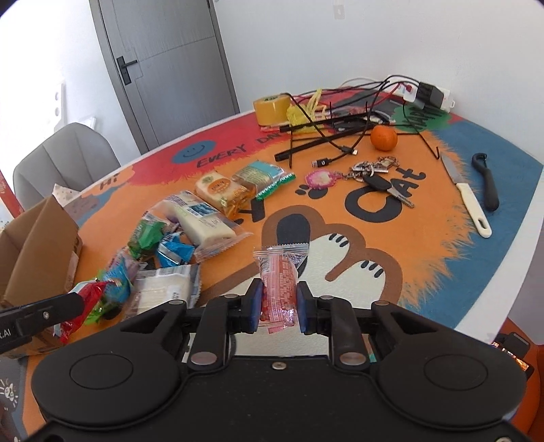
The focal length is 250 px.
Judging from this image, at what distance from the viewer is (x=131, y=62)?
1321 mm

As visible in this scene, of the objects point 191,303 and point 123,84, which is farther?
point 123,84

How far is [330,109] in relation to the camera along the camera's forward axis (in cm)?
46.4

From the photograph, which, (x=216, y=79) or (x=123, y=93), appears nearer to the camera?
(x=123, y=93)

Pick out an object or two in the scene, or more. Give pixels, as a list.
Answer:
- clear pink packet [279, 282]

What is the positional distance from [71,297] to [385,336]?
0.593 ft

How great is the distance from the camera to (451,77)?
425mm

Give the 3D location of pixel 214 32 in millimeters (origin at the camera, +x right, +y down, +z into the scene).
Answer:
(-498, -1468, 1481)

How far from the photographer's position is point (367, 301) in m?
0.194

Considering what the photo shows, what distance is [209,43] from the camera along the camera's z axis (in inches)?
59.92

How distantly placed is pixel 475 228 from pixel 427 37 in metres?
0.521

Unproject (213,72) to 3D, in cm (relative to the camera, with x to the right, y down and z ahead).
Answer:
(-51.2, -118.9, 168.2)

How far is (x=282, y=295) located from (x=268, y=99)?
0.483 meters

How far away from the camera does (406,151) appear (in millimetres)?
351

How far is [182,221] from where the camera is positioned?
267 mm

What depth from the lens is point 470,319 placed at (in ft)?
0.513

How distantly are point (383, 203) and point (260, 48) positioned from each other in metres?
1.303

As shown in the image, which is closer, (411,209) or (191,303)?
(191,303)
